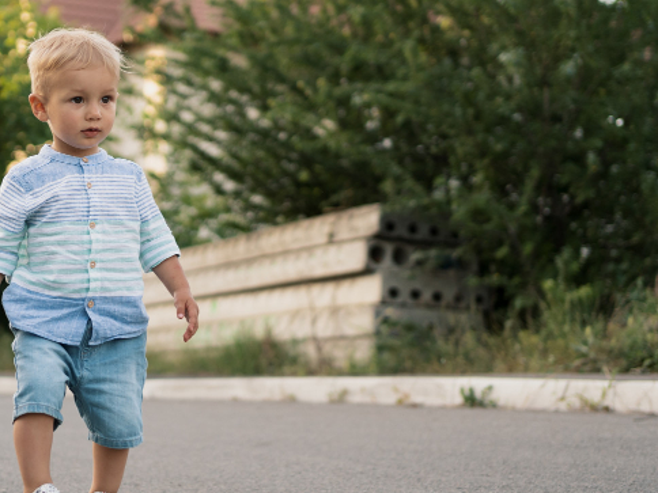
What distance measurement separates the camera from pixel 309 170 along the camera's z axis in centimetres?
1152

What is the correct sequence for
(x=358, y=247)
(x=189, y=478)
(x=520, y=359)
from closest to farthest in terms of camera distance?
(x=189, y=478), (x=520, y=359), (x=358, y=247)

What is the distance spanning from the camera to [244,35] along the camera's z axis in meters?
11.4

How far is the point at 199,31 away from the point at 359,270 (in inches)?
112

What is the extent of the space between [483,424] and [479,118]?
10.7ft

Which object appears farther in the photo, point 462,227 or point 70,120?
point 462,227

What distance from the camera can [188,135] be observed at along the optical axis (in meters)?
11.8

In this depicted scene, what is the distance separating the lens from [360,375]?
9.99 metres

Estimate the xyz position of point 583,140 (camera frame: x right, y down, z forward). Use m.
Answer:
(1.94, -0.82, 9.44)

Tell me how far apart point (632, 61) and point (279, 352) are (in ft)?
14.2

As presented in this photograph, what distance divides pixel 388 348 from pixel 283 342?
157 cm

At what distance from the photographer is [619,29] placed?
940cm

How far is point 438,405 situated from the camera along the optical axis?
8661mm

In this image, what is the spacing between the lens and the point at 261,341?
11704mm

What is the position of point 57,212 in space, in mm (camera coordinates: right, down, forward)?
(-788, -98, 3429)

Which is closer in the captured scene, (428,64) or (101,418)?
(101,418)

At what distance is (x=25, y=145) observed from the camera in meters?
18.5

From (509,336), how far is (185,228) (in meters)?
6.18

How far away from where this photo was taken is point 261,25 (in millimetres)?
11073

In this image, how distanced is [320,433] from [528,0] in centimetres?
411

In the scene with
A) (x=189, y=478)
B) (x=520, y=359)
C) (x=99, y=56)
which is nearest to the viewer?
(x=99, y=56)

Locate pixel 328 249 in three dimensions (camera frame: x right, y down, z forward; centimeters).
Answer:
(-1, 2, 1111)
